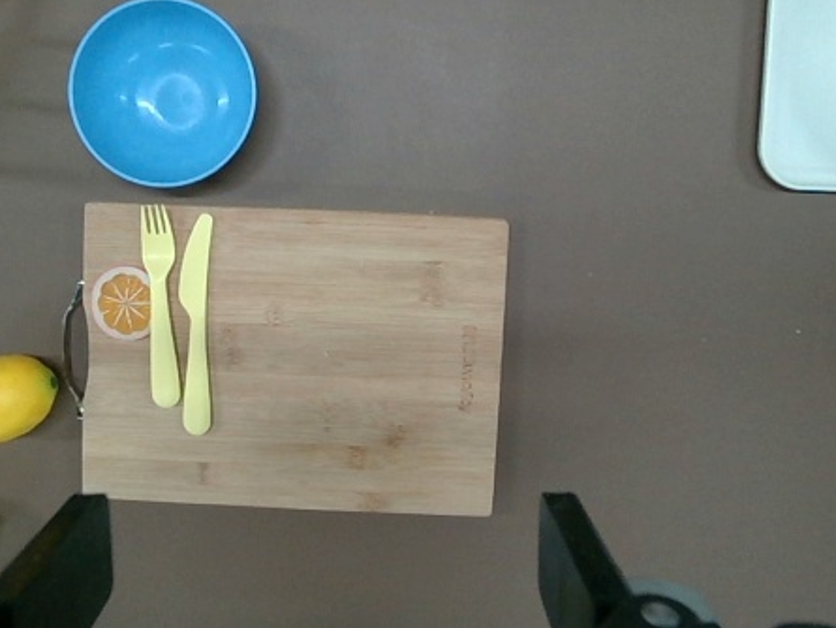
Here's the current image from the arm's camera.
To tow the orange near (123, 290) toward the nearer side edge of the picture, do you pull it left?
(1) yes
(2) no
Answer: 1
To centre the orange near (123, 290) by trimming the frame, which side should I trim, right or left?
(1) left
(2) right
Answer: 2
